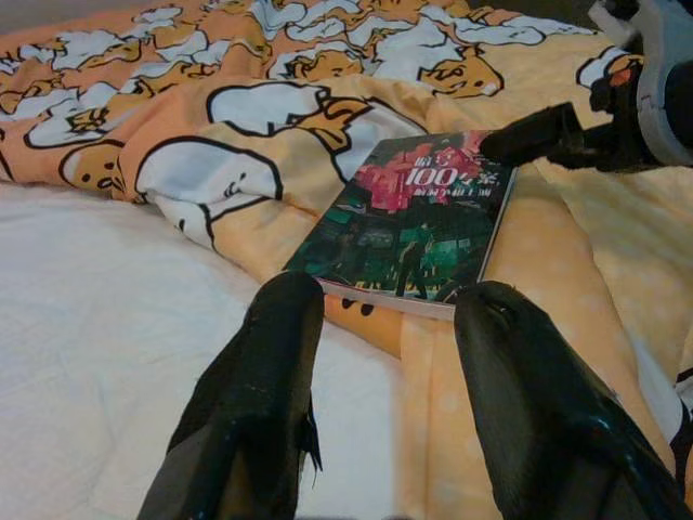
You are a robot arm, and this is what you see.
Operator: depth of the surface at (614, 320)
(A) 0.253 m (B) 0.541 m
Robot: (A)
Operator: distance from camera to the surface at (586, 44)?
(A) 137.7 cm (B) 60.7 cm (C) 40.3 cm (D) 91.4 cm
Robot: (B)
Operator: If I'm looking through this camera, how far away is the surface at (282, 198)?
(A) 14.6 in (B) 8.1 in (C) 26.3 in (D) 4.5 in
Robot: (A)
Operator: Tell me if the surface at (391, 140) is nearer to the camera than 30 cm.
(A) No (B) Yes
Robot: (A)
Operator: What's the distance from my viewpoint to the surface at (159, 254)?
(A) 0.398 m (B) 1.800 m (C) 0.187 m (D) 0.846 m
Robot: (A)
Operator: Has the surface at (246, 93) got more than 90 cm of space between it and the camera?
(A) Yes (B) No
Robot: (B)
